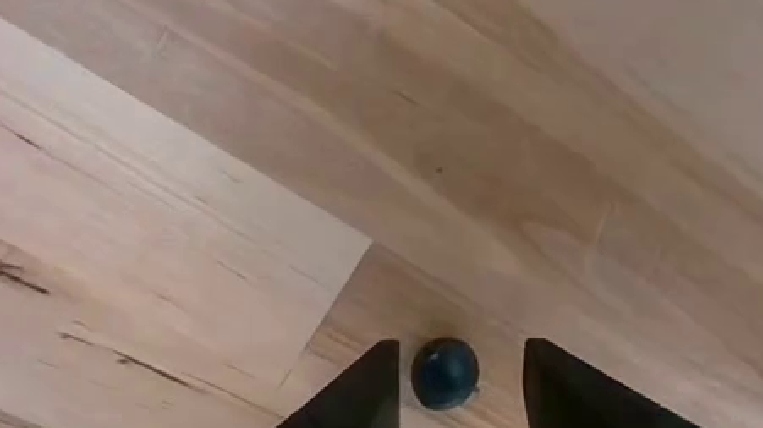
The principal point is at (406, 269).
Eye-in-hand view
(1) xyz of the small dark blue berry relative to the camera, in millimeters, axes x forward, y left, z up.
Solution: (118, -6, -23)
